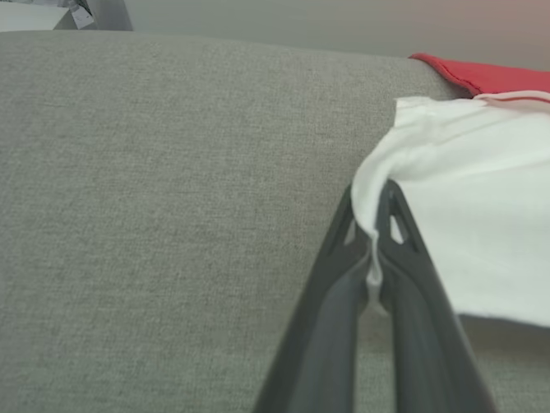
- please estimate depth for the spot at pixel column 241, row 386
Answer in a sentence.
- The distance from the camera to the spot at pixel column 241, row 386 is 0.161 m.
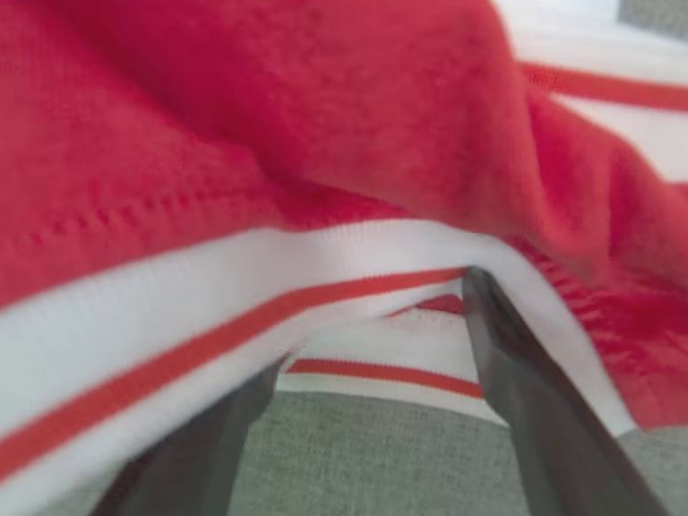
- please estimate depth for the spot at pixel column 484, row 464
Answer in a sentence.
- The distance from the camera to the spot at pixel column 484, row 464 is 0.079 m.
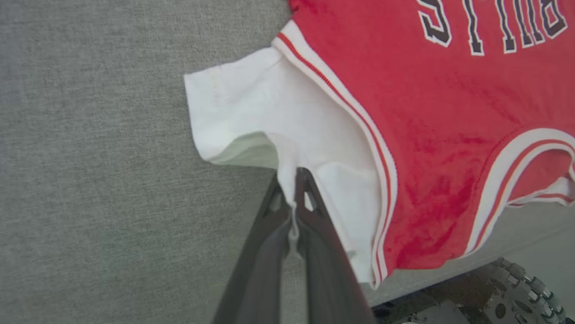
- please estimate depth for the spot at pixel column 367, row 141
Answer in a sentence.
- The distance from the camera to the spot at pixel column 367, row 141 is 0.156 m.
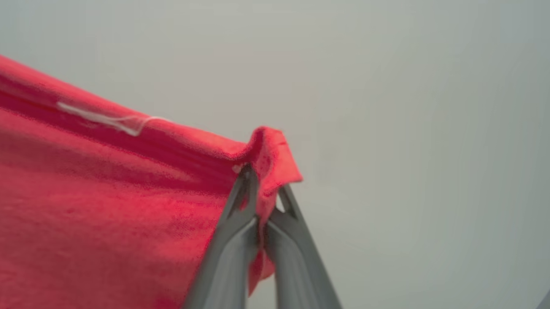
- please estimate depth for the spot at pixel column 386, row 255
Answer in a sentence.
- The distance from the camera to the spot at pixel column 386, row 255 is 0.445 m.
